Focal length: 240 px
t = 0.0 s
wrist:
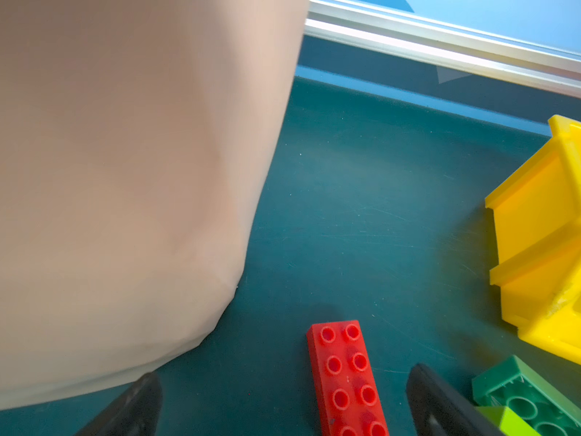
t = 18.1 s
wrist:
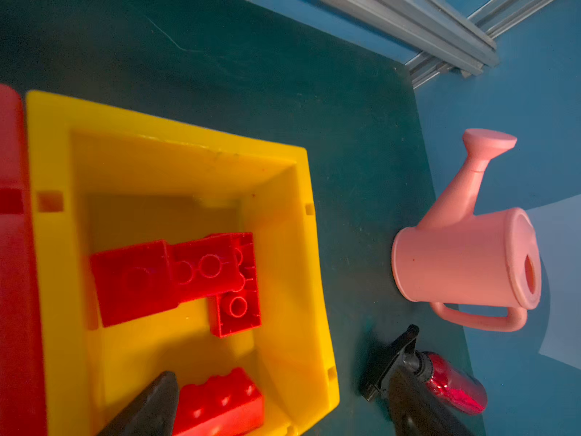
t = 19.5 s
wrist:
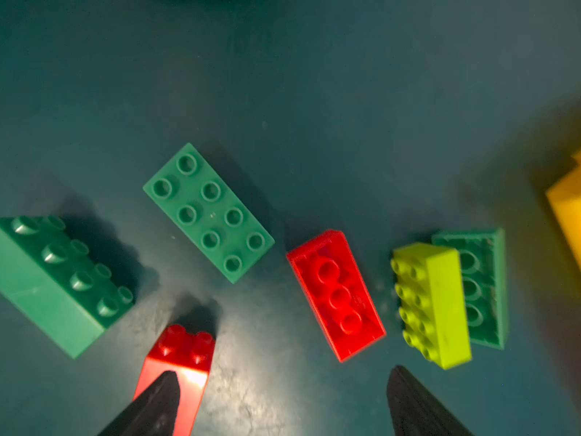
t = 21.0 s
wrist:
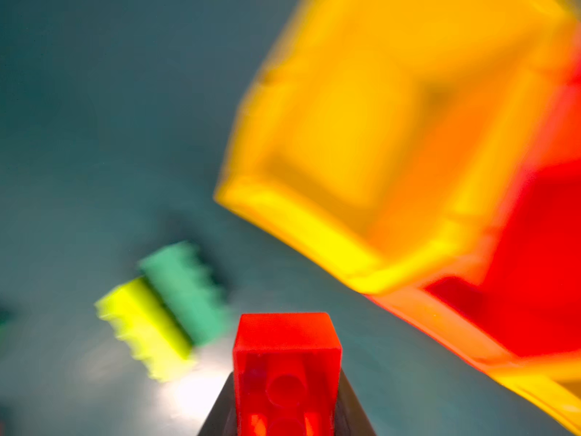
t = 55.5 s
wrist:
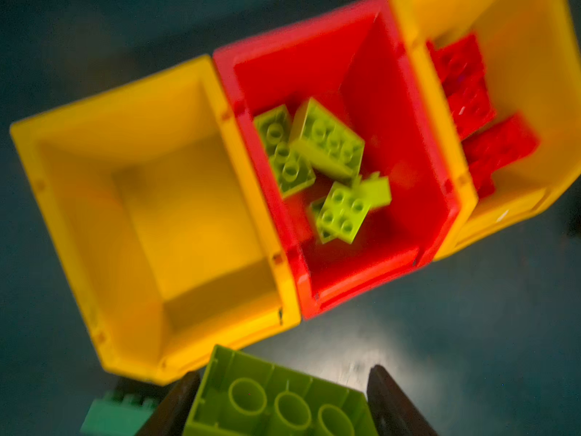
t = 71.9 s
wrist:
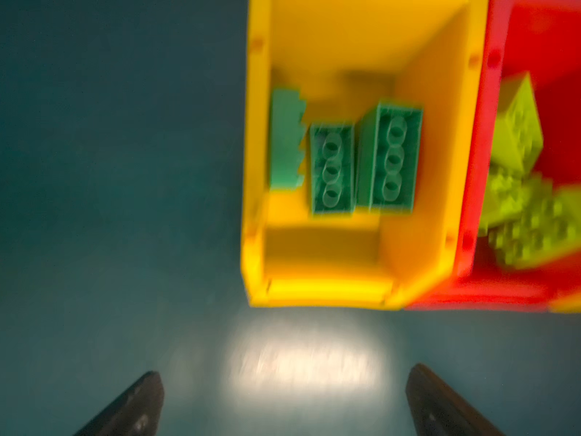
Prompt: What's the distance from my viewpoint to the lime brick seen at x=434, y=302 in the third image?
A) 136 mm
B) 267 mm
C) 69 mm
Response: A) 136 mm

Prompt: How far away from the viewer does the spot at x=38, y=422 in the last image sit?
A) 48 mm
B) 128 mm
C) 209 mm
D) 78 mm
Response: C) 209 mm

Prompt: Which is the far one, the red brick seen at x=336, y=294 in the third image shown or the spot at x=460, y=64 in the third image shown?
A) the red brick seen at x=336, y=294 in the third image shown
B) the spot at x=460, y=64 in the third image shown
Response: B) the spot at x=460, y=64 in the third image shown

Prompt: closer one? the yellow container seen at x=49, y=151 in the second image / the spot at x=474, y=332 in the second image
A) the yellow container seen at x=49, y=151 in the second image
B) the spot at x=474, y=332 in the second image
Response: A) the yellow container seen at x=49, y=151 in the second image

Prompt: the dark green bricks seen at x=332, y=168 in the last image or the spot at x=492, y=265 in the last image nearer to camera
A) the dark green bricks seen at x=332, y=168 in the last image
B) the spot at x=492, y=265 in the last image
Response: A) the dark green bricks seen at x=332, y=168 in the last image

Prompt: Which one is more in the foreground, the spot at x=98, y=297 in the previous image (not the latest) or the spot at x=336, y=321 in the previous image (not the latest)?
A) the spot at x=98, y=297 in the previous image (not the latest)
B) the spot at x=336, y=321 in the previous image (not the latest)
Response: A) the spot at x=98, y=297 in the previous image (not the latest)

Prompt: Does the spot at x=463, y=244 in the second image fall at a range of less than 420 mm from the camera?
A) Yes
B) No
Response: A) Yes

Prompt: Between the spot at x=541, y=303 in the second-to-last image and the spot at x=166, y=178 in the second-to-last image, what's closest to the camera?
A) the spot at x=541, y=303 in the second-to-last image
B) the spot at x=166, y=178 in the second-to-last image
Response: B) the spot at x=166, y=178 in the second-to-last image

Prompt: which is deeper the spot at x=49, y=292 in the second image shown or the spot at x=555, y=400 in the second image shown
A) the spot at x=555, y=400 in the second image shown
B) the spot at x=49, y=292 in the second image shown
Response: A) the spot at x=555, y=400 in the second image shown

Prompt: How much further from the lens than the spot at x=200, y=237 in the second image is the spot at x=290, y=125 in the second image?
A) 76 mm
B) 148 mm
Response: A) 76 mm

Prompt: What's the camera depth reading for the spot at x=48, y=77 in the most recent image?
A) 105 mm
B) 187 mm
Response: B) 187 mm

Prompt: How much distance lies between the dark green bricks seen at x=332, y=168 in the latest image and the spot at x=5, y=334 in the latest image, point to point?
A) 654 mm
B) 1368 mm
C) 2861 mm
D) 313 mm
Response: D) 313 mm

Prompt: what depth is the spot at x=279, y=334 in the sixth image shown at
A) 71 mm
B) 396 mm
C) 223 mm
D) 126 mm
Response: C) 223 mm

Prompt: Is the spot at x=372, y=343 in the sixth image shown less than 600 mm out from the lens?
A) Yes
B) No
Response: A) Yes

